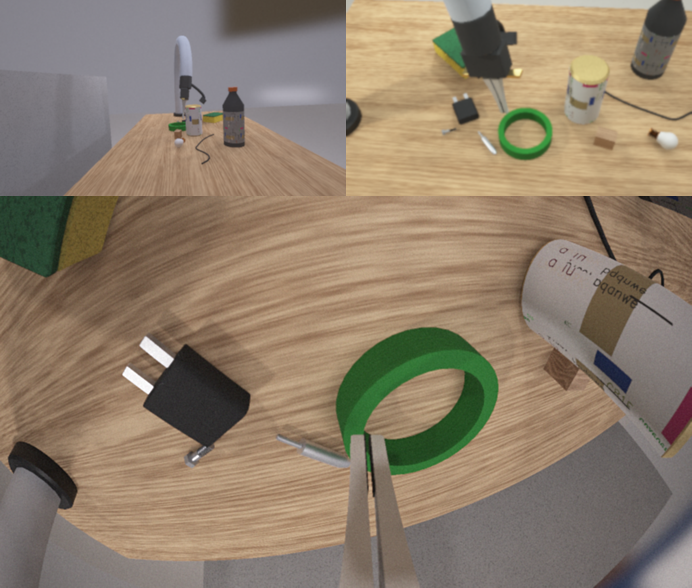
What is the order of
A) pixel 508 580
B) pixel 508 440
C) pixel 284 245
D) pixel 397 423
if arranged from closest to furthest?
pixel 284 245, pixel 397 423, pixel 508 440, pixel 508 580

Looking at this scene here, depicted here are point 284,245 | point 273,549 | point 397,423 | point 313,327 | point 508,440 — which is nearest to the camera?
point 284,245

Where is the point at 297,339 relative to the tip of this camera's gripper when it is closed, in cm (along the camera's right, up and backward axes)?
(-3.2, 4.5, -0.8)

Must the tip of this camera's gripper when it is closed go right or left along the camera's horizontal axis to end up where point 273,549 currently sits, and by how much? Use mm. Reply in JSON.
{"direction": "left", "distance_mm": 101}

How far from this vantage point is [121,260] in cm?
7.7

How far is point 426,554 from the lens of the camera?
1.650 ft

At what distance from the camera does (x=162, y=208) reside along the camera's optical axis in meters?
0.07

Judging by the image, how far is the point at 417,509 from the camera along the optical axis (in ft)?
0.93

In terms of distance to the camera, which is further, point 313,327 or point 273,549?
point 273,549

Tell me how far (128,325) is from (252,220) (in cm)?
7.8

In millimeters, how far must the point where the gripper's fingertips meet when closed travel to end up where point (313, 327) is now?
56

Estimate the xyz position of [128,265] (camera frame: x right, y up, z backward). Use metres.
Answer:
(-0.095, 0.055, -0.079)

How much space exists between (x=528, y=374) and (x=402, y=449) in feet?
0.39

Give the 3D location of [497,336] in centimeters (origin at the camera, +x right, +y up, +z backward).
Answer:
(9.4, 3.5, -14.5)

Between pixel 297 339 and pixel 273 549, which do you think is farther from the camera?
pixel 273 549

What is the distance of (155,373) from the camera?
0.377ft

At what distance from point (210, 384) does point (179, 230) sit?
0.226ft

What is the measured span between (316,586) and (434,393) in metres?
0.55

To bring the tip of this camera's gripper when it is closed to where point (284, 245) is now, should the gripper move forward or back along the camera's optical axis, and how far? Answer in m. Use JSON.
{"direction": "back", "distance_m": 0.021}

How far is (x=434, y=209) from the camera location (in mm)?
93

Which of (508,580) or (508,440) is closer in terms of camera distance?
(508,440)

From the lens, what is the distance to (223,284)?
9.8 centimetres

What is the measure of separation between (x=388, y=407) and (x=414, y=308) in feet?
0.21

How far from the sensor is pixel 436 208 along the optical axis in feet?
0.31

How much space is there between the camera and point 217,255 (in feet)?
0.29

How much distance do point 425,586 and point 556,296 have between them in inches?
22.95

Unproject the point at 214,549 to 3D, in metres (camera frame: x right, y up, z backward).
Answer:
(-0.169, -0.203, -0.272)
